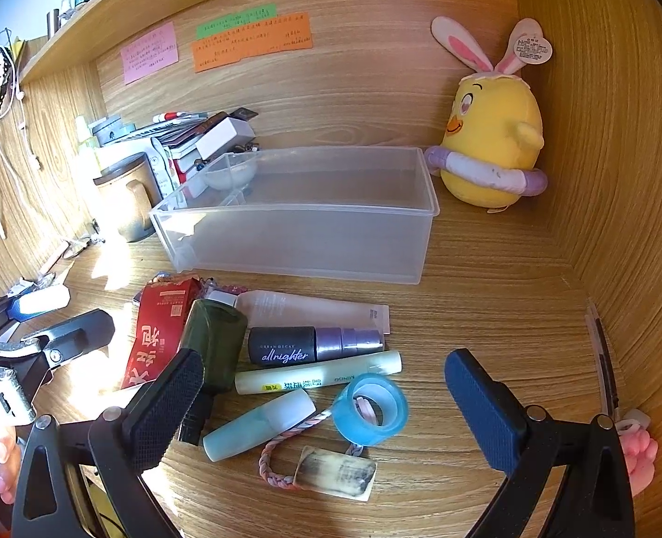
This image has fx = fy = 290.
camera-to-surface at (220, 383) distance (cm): 16
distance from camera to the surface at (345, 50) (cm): 33
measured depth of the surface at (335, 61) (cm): 35
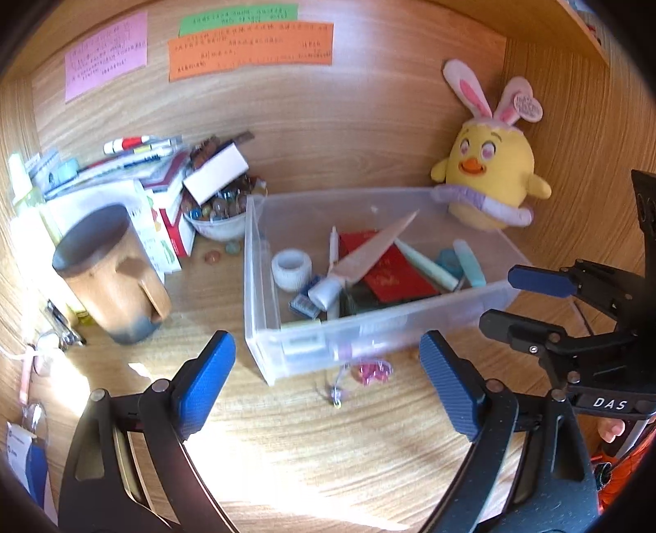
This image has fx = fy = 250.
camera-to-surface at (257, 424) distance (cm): 16
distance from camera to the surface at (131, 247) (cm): 16
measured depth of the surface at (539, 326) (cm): 9
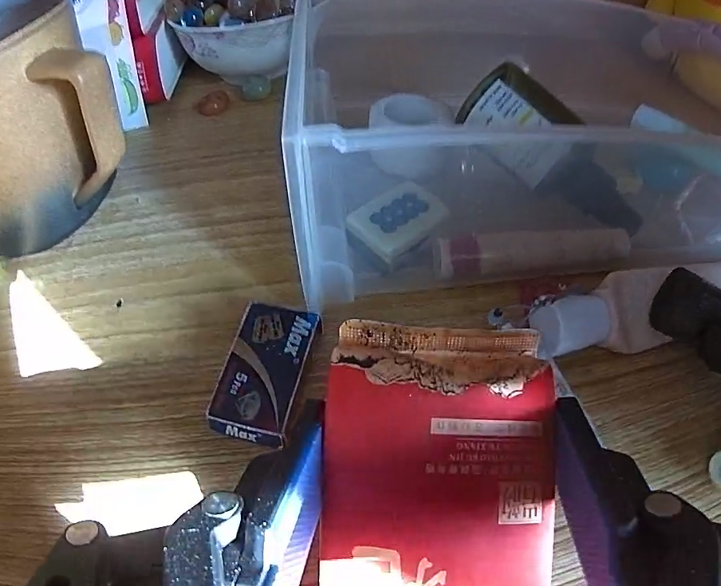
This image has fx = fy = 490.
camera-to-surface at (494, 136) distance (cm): 13
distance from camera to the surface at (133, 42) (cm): 23
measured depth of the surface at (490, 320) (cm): 18
